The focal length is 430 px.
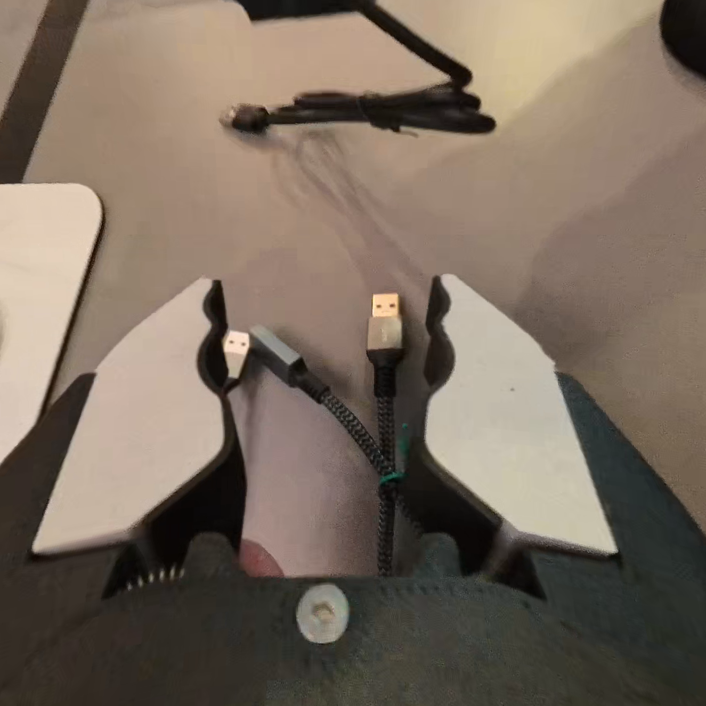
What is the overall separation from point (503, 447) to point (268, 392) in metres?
0.143

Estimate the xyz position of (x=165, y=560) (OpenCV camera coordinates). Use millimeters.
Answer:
(-29, 32, 68)

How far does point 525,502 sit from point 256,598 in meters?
0.041

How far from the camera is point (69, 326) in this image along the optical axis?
23.6 cm

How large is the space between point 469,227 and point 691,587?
0.164 metres

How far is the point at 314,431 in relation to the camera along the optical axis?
0.196m

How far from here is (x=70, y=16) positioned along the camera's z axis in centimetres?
29.5

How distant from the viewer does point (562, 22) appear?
208mm

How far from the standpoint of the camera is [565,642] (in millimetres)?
51

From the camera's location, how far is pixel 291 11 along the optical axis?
0.367 ft

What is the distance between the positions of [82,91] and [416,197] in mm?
256

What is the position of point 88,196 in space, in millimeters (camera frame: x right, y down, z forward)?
(-165, -98, 248)

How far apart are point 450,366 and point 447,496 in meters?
0.030

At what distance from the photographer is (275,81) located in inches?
9.44

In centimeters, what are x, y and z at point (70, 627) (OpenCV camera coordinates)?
(-3.2, 3.0, 4.9)

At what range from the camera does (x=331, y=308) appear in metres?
0.205

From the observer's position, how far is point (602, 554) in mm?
63

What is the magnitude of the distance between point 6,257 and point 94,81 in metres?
0.138
